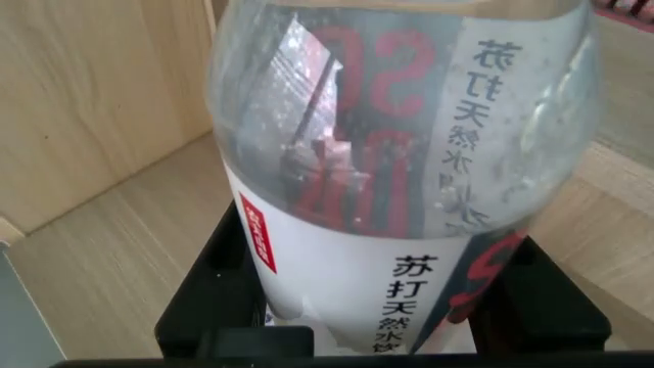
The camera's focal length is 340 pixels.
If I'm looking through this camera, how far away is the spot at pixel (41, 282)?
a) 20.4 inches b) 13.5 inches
b)
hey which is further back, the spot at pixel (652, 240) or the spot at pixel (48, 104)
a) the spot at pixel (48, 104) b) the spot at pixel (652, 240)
a)
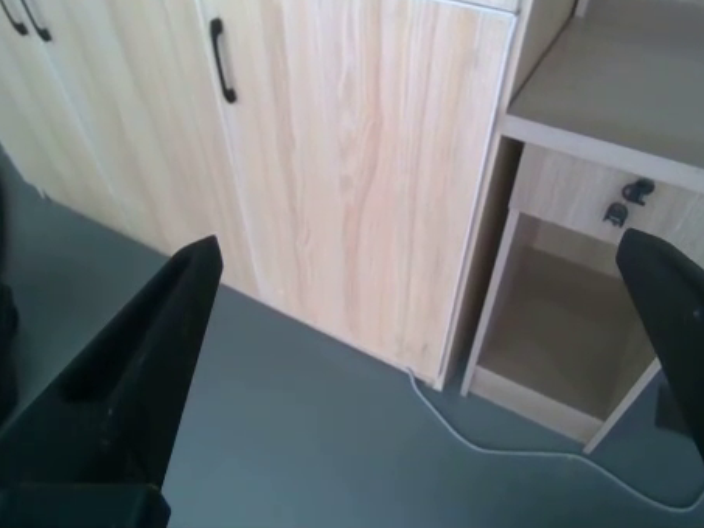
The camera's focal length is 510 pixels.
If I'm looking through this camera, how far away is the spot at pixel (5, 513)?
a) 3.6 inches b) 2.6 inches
b)
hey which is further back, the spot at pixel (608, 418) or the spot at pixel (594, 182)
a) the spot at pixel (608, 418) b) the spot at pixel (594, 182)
a)
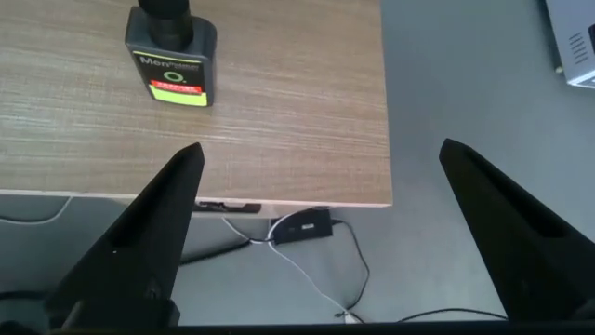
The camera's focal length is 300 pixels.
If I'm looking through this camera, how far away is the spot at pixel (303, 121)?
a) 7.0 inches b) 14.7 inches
b)
